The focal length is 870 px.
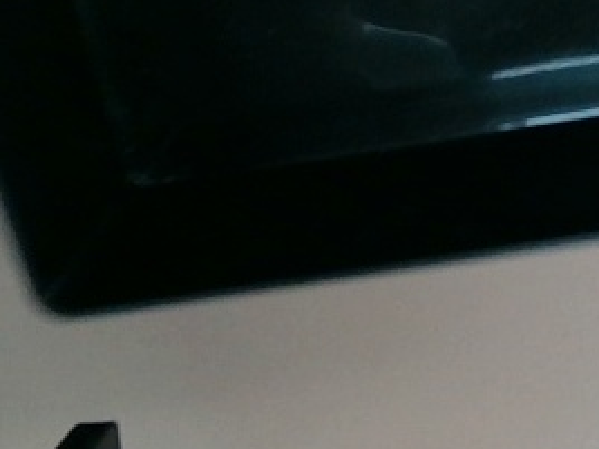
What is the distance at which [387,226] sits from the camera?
36.5 cm

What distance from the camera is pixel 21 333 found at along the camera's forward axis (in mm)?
501

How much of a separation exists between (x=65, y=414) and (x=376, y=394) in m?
0.17

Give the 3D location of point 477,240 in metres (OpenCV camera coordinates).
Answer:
(0.071, 0.006, 0.342)

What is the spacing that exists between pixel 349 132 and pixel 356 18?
5.8 cm

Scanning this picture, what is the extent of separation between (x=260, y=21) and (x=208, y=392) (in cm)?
21.4

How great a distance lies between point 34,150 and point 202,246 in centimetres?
7.8

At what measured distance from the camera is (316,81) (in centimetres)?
41.4

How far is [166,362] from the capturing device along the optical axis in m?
0.50

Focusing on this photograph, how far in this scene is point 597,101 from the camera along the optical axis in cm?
40.0

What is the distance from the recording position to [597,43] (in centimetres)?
38.7

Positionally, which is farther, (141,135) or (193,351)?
(193,351)

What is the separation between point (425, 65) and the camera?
0.40m

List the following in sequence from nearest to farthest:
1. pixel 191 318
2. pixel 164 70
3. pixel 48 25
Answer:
pixel 48 25
pixel 164 70
pixel 191 318

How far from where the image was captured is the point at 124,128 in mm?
437

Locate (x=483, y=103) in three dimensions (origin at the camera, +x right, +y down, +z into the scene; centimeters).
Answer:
(8.9, -5.8, 40.8)

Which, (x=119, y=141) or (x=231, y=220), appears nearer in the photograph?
(x=231, y=220)

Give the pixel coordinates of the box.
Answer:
[50, 94]
